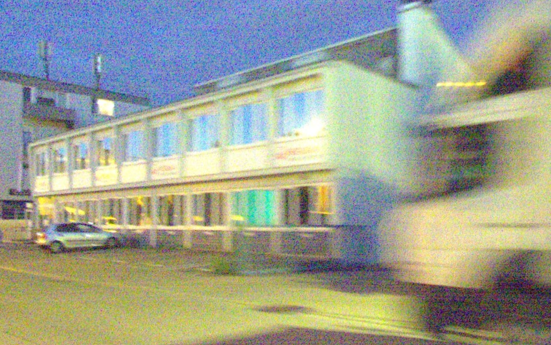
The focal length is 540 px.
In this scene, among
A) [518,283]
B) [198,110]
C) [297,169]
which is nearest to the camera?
[518,283]

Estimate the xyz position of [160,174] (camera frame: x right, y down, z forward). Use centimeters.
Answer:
(-554, 11, 2678)

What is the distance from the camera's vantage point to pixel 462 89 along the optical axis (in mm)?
5288

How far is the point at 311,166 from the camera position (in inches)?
770

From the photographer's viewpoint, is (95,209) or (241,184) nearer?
(241,184)

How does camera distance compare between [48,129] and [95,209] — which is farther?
[48,129]

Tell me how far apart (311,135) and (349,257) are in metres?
4.52

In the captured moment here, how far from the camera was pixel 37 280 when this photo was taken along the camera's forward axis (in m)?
18.6

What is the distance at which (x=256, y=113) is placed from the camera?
24708 mm

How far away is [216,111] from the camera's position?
77.0ft

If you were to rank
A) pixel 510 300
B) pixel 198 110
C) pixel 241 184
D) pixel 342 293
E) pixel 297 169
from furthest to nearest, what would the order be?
pixel 198 110, pixel 241 184, pixel 297 169, pixel 342 293, pixel 510 300

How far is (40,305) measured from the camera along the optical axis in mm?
11781

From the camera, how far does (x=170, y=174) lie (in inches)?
1030

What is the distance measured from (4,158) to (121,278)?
32.0 metres

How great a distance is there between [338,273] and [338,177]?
127 inches

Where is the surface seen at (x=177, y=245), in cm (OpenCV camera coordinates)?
(-467, 340, 2594)

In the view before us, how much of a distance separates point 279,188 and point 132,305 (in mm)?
10002

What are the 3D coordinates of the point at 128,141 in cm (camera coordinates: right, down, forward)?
(-771, -154, 2937)

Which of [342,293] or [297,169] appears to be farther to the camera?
[297,169]

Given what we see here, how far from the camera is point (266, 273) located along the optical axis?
16.7 m

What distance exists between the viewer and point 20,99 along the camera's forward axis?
46050mm

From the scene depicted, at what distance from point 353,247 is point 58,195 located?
2328 cm

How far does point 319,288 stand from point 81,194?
75.5 feet
